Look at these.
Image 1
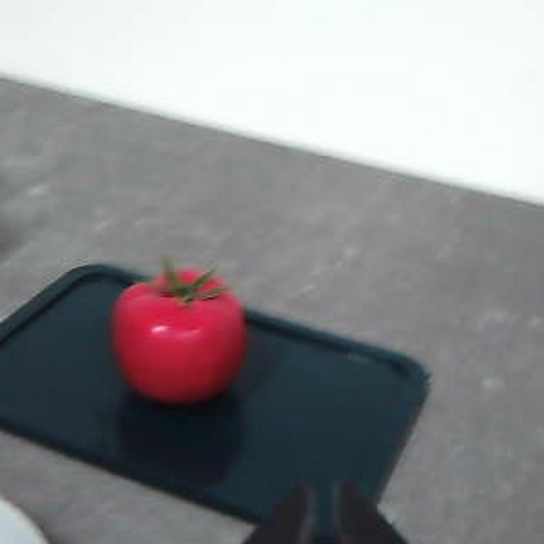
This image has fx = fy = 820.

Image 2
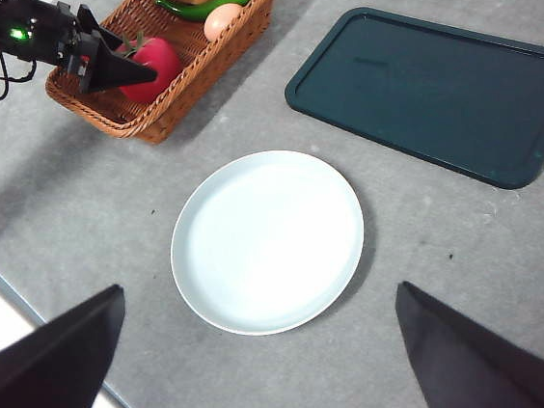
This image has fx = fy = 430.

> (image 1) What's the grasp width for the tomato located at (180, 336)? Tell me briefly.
About 0.075 meters.
